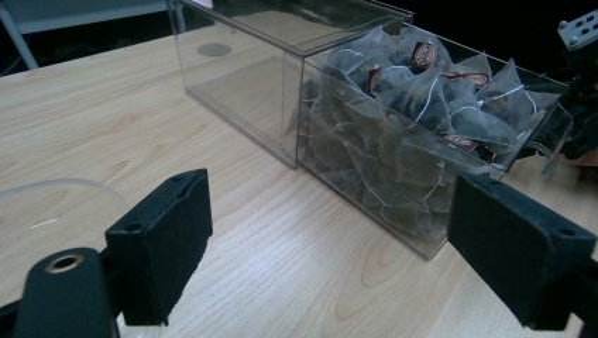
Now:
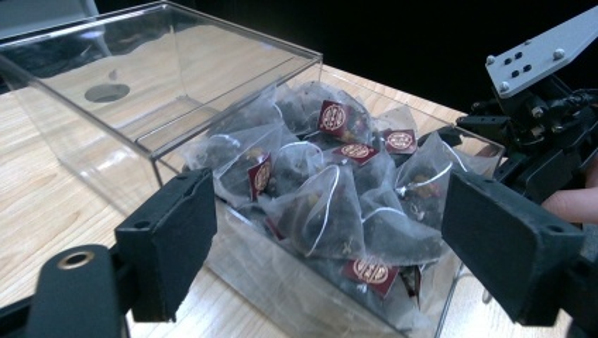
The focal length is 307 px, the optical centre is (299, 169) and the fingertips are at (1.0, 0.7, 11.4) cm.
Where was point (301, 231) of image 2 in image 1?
[409, 107]
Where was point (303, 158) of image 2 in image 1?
[402, 77]
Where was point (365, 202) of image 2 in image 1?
[451, 106]
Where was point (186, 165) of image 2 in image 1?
[324, 66]
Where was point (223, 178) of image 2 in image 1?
[350, 75]
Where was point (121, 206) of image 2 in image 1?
[236, 124]
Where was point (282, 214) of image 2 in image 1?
[393, 99]
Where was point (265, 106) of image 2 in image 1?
[373, 40]
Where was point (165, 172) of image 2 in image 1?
[308, 70]
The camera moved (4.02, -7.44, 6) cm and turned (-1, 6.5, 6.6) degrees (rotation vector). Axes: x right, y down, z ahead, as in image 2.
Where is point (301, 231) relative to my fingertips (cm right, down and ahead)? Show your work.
Match in image 1: (409, 107)
Lens distortion: small
Without the rotation = (409, 107) rotated by (1, -6.5, -6.6) degrees = (364, 94)
Disparity in y = 94 - 231 = -137 px
Pixels from centre = 94 - 169 = -75 px
Depth = (focal length * move down - pixels from centre * move ahead) / disparity = (307 * (-7.44) - (-75) * 6) / (-137) = (-2284.08 - (-450)) / (-137) = -1834.08 / (-137) = 13.4 cm
Right of the camera = (x - centre x) * depth / focal length = (301 - 299) * 13.4 / 307 = 0.1 cm
Down from the camera = (y - centre y) * depth / focal length = (231 - 169) * 13.4 / 307 = 2.7 cm
From the fingertips = (right, down, depth) - fingertips = (0.1, 2.7, 13.4) - (1.0, 0.7, 11.4) = (-0.9, 2.0, 2.0) cm
If I closed now, would that point be between the fingertips? no
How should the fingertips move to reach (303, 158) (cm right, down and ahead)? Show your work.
Match in image 1: (402, 77)
Lens distortion: small
Without the rotation = (402, 77) rotated by (1, -6.5, -6.6) degrees = (354, 65)
Disparity in y = 65 - 158 = -93 px
Pixels from centre = 65 - 169 = -104 px
Depth = (focal length * move down - pixels from centre * move ahead) / disparity = (307 * (-7.44) - (-104) * 6) / (-93) = (-2284.08 - (-624)) / (-93) = -1660.08 / (-93) = 17.9 cm
Right of the camera = (x - centre x) * depth / focal length = (303 - 299) * 17.9 / 307 = 0.2 cm
Down from the camera = (y - centre y) * depth / focal length = (158 - 169) * 17.9 / 307 = -0.6 cm
From the fingertips = (right, down, depth) - fingertips = (0.2, -0.6, 17.9) - (1.0, 0.7, 11.4) = (-0.8, -1.3, 6.5) cm
If I closed now, would that point be between the fingertips? no
